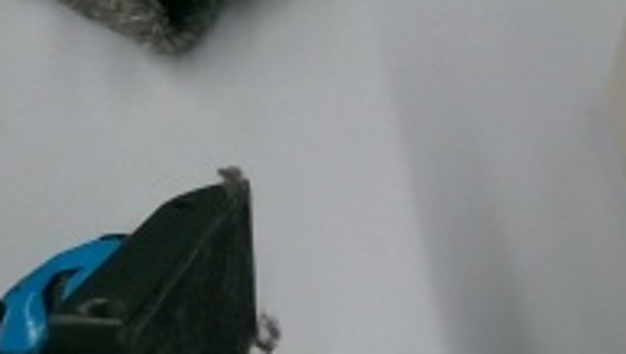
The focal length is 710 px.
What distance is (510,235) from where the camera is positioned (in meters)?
0.27

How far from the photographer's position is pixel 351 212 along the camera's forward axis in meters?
0.28

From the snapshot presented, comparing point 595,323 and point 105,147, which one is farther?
point 105,147

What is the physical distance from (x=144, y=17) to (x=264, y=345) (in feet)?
0.45

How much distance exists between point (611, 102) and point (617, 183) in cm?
3.3

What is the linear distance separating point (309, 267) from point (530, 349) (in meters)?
0.09

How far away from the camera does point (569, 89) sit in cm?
28.6

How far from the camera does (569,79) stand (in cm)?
28.7

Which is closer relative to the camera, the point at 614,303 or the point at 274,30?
the point at 614,303

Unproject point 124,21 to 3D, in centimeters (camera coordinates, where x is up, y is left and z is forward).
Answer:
(6.5, 7.7, 30.8)

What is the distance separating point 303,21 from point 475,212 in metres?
0.12

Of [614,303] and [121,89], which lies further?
[121,89]

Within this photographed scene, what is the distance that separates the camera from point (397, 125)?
29.3 centimetres

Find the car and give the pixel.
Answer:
[37,303]

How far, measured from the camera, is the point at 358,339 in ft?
0.85

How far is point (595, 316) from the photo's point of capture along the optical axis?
24.7 cm

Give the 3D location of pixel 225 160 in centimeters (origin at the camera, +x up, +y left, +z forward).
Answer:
(0.7, 3.5, 30.0)

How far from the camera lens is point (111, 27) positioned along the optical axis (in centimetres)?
32.7
